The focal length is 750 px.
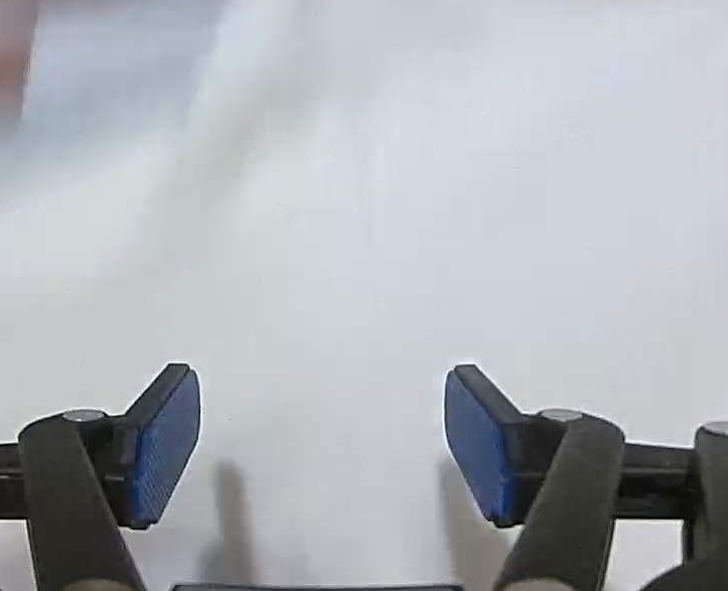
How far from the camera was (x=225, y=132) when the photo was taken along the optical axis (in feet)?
1.012

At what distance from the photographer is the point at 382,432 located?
229 mm

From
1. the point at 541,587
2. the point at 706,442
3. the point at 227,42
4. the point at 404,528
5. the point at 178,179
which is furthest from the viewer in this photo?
the point at 227,42

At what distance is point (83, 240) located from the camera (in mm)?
282

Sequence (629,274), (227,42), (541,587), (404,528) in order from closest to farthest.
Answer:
(541,587) < (404,528) < (629,274) < (227,42)

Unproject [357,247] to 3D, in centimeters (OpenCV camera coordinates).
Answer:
(-0.2, -1.7, 25.9)

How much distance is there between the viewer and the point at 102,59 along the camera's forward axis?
34.1cm

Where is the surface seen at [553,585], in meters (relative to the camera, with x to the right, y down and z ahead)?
(0.018, 0.028, 0.066)

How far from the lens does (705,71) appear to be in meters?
0.302

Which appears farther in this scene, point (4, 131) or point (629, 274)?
point (4, 131)

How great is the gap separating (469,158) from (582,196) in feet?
0.144

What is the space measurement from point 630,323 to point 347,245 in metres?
0.100

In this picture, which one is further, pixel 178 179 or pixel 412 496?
pixel 178 179

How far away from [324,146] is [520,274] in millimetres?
88

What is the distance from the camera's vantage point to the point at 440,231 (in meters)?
0.256

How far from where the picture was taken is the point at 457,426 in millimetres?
141

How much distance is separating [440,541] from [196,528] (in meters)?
0.074

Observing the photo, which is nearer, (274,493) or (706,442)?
(706,442)

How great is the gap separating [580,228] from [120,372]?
16.8 cm

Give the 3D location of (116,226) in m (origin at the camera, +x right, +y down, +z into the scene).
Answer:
(-0.098, -0.027, 0.287)

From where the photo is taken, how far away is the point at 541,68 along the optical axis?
0.981ft

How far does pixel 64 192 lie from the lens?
0.295m

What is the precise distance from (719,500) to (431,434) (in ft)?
0.477
